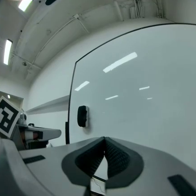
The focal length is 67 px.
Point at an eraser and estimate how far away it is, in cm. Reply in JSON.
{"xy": [83, 116], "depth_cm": 33.1}
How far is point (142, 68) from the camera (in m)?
0.251
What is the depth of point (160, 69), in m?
0.210
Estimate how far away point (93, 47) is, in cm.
85.2
